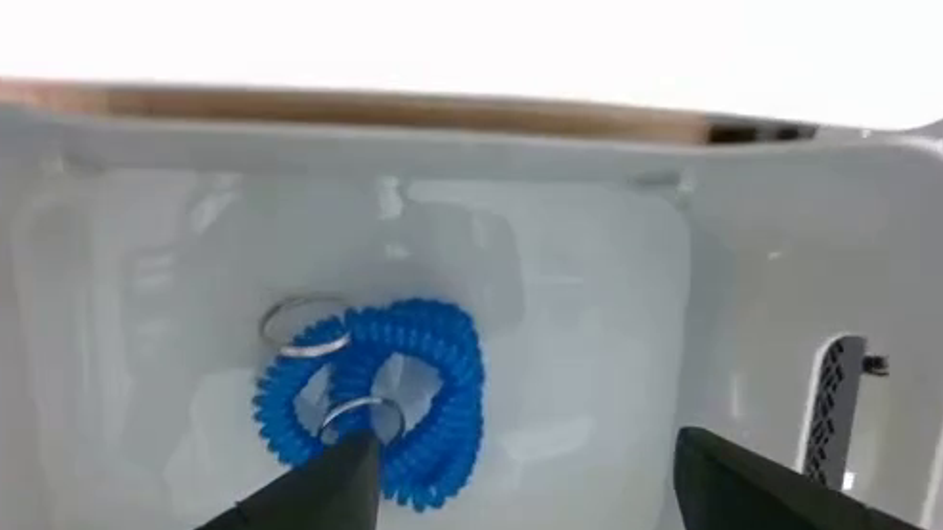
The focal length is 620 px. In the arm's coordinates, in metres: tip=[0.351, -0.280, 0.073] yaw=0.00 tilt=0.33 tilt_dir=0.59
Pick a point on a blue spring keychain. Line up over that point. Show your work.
Blue spring keychain: pixel (375, 400)
Spot straight below the gripper: (448, 383)
Offset right in the image ~ -0.017 m
Offset up in the image ~ -0.006 m
Image right, in the arm's axes = (cos(yaw), sin(yaw)) = (cos(0.00), sin(0.00)) = (1.000, 0.000)
Image up, in the arm's axes = (-sin(yaw), cos(yaw)) = (0.000, 1.000)
Move = offset right * image right + offset up * image up = -0.017 * (1.000, 0.000) + (-0.006) * (0.000, 1.000) = (-0.017, -0.006) m
Target = tip + move = (0.351, -0.280) + (-0.017, -0.006) = (0.334, -0.286) m
Length of the move = sqrt((-0.017)**2 + (-0.006)**2) = 0.018 m
Lined up before moving (within 0.02 m)? 0.018 < 0.02, so yes
